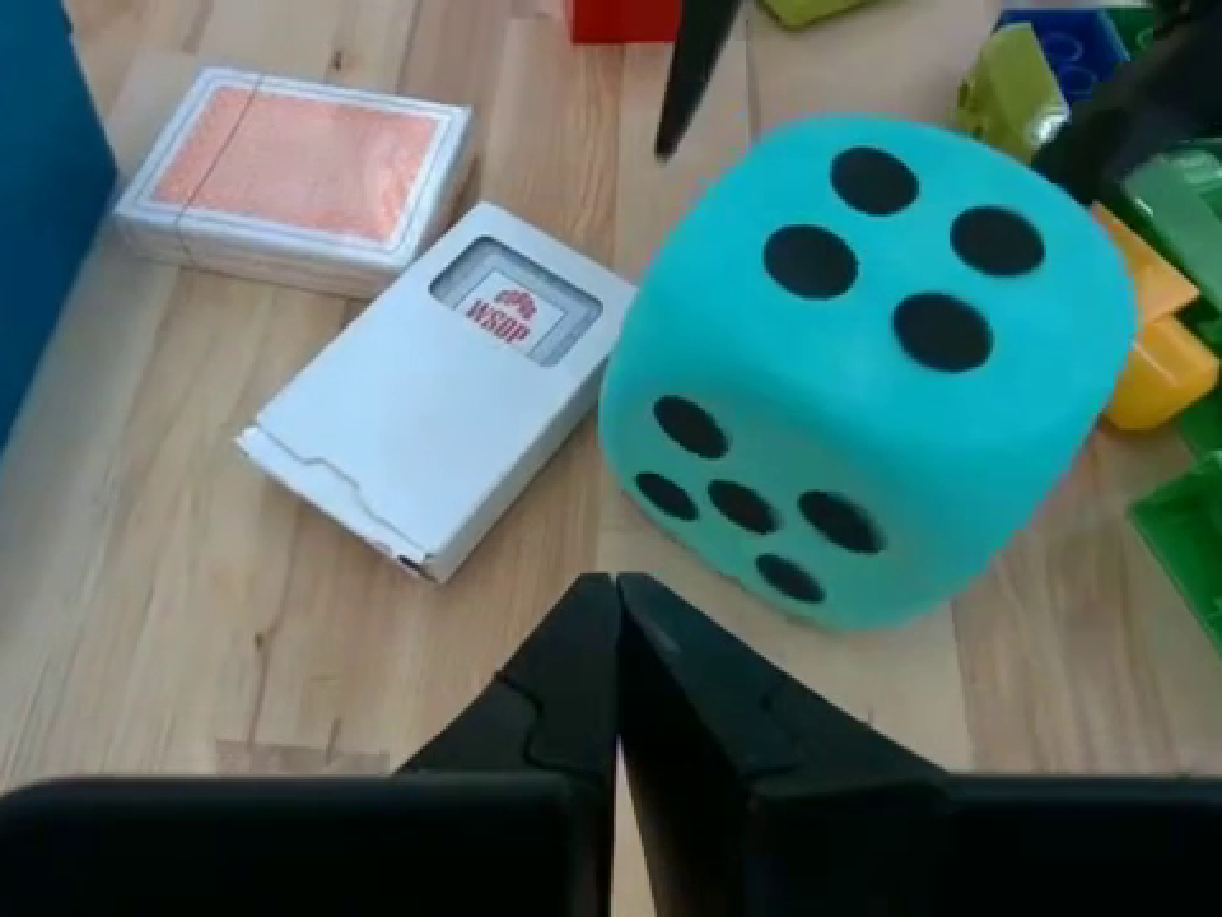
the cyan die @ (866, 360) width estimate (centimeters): 7.9
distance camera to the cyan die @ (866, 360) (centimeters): 13.8
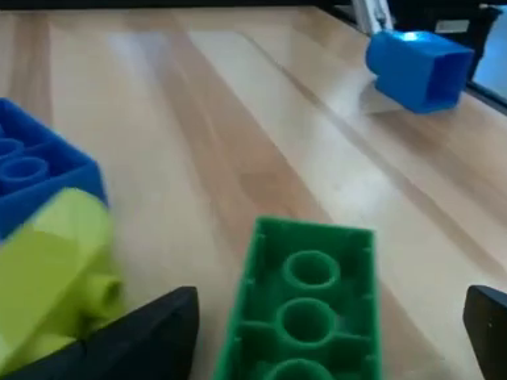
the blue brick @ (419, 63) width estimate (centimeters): 4.1
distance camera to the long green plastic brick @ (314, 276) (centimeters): 9.9
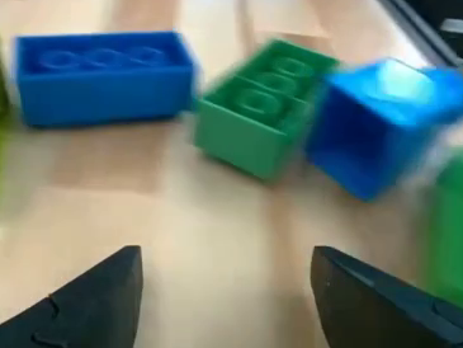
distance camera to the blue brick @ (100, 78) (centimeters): 14.2
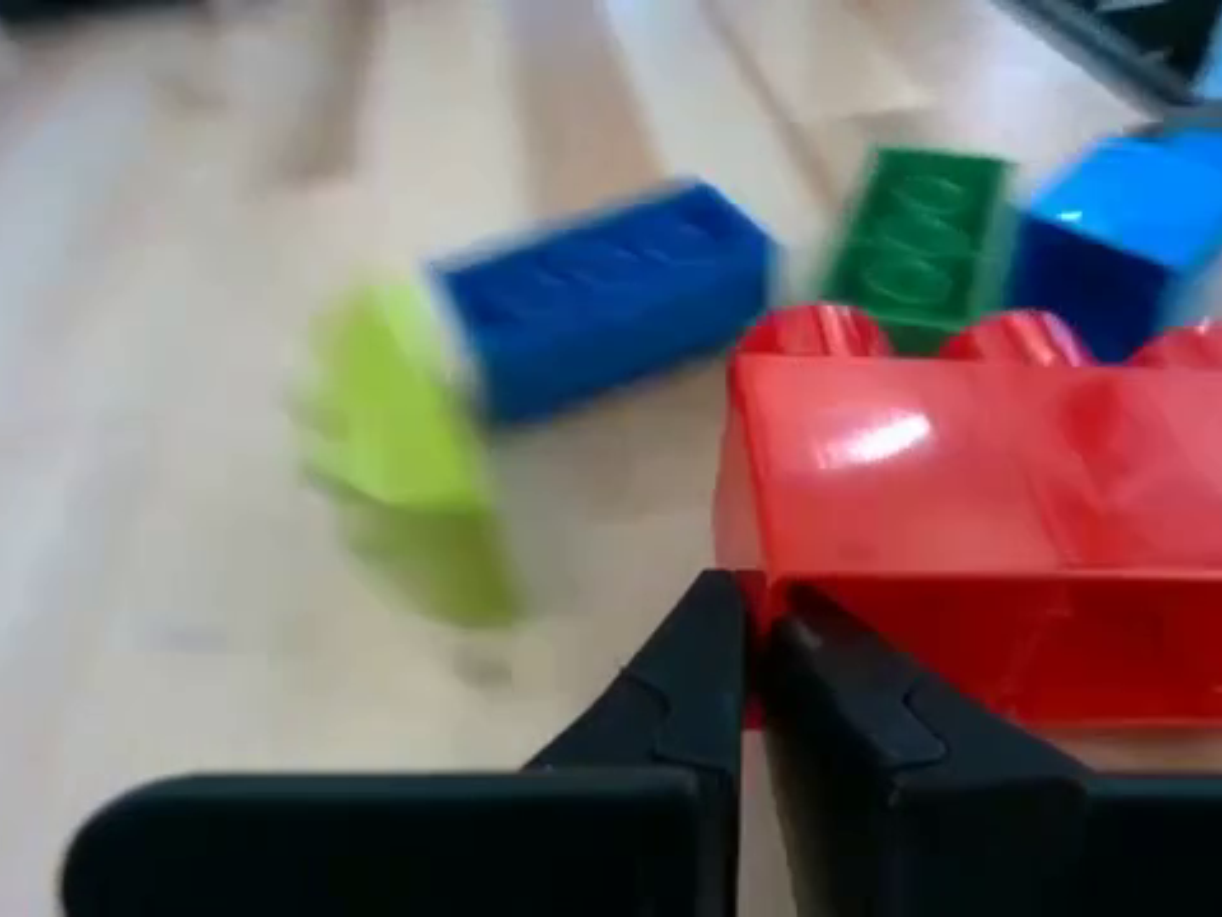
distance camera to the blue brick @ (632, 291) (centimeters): 15.6
